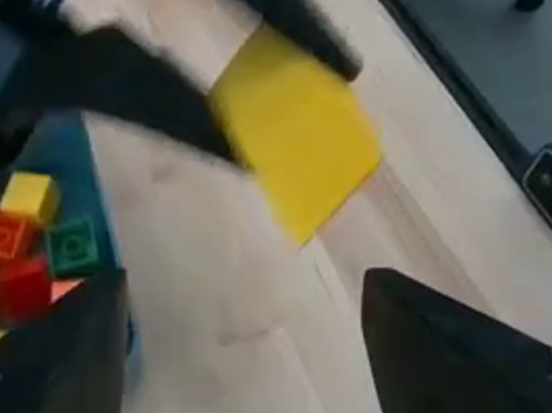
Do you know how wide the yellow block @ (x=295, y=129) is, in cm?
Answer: 3.2 cm
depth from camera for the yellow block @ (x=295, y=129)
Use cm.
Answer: 15.9 cm
